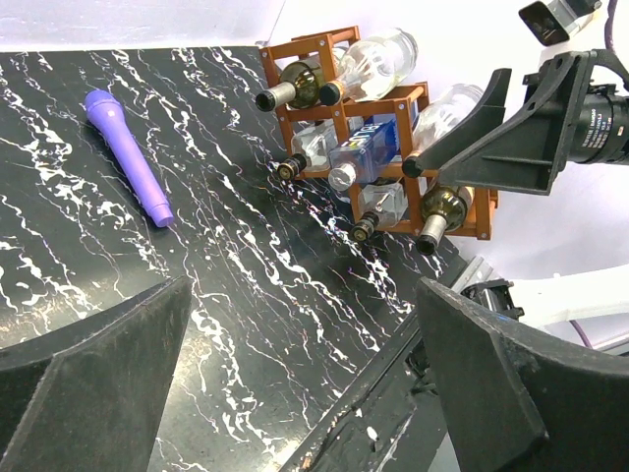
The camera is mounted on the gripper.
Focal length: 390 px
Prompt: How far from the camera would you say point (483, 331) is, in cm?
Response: 9.4 cm

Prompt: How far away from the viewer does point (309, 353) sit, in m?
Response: 0.519 m

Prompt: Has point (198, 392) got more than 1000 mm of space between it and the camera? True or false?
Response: False

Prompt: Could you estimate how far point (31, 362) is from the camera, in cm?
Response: 6.3 cm

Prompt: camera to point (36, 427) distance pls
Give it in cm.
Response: 6.4 cm

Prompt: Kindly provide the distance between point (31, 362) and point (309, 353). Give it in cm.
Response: 47.8 cm

